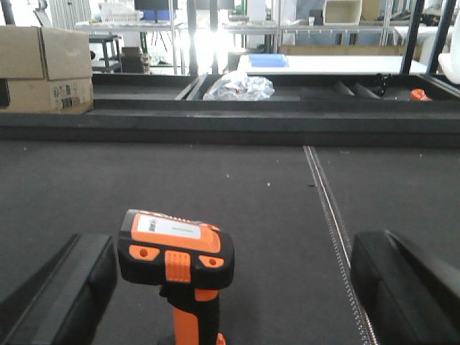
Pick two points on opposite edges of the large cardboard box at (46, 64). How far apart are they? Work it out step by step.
True size: about 22.0 cm
Endpoints: (46, 28), (46, 112)
Apparent size = 112 - 28 = 84 px
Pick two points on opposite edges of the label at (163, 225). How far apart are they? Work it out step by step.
True size: about 5.5 cm
Endpoints: (138, 222), (200, 230)
Apparent size = sqrt((200 - 138)^2 + (230 - 222)^2) = 63 px
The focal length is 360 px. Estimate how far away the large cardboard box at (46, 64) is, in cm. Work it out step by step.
Distance = focal length * true size / apparent size = 360 * 22.0 / 84 = 94.3 cm
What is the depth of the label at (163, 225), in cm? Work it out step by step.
Distance = focal length * true size / apparent size = 360 * 5.5 / 63 = 31.4 cm
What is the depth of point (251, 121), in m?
0.909
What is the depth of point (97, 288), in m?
0.092
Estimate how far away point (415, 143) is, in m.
0.895
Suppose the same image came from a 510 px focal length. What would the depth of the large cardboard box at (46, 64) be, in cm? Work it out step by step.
Distance = focal length * true size / apparent size = 510 * 22.0 / 84 = 133.6 cm
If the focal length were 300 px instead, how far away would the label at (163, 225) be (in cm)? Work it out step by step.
Distance = focal length * true size / apparent size = 300 * 5.5 / 63 = 26.2 cm
